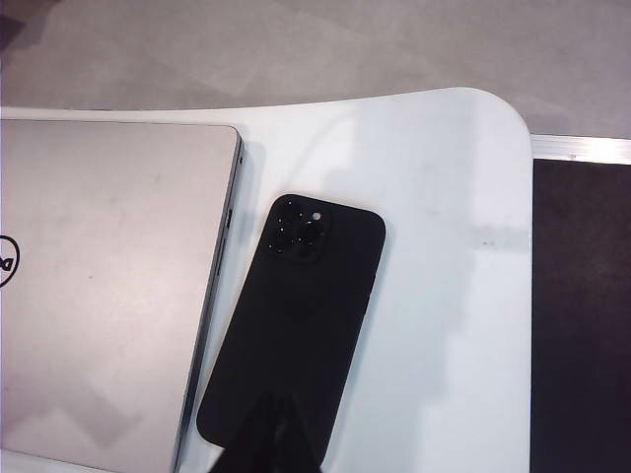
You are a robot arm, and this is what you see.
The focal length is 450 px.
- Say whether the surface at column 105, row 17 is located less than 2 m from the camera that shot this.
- Yes
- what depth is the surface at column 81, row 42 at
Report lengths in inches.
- 53.0 in
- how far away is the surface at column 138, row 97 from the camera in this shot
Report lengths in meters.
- 1.245 m
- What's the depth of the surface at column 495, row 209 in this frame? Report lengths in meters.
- 0.288 m
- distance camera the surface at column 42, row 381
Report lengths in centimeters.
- 28.4 cm
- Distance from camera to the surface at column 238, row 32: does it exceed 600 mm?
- Yes
